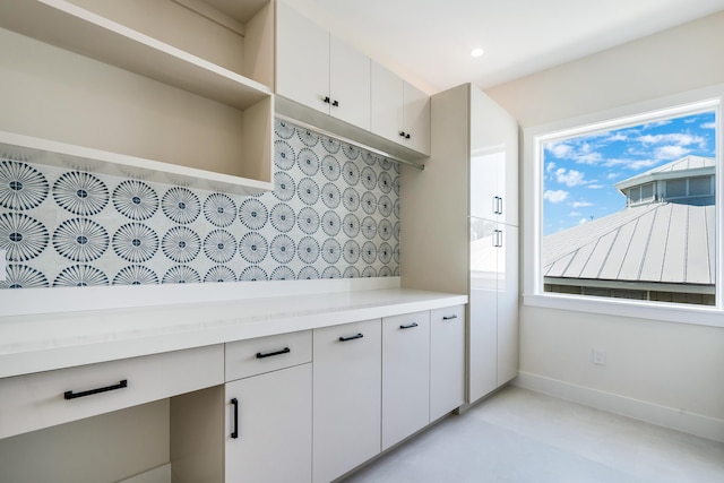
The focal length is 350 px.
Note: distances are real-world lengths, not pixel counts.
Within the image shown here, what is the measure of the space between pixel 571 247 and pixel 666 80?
1.34 m

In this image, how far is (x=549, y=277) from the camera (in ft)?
10.0

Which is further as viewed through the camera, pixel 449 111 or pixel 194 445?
pixel 449 111

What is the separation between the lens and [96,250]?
1441mm

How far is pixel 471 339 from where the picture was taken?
8.02 ft

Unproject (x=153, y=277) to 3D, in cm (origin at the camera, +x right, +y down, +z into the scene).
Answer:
(-95, 16, 158)

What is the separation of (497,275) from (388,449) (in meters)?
1.52

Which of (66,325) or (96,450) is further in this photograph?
(96,450)

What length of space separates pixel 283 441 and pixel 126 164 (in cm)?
124

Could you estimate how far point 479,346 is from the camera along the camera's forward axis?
8.29ft

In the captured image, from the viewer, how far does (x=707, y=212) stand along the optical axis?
2.34 metres

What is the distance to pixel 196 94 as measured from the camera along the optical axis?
175 centimetres

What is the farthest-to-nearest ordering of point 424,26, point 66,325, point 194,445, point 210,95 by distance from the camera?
1. point 424,26
2. point 210,95
3. point 194,445
4. point 66,325

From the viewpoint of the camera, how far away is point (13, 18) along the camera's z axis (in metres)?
1.21

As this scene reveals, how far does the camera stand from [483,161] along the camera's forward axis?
8.57 feet

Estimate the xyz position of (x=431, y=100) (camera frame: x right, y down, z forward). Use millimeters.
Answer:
(544, -1106, 2713)

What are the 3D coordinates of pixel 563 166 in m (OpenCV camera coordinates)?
(1.76, -0.65, 3.03)

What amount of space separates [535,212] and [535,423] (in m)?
1.68

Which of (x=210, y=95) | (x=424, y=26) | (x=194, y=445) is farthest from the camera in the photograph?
(x=424, y=26)

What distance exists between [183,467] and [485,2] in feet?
9.73

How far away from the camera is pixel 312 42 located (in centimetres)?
188

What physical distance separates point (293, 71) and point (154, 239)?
3.52 ft

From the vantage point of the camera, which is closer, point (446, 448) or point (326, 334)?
point (326, 334)
